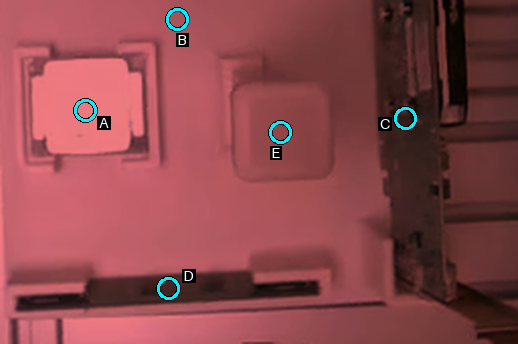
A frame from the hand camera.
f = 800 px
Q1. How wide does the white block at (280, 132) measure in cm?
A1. 3

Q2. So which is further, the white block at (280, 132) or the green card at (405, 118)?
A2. green card

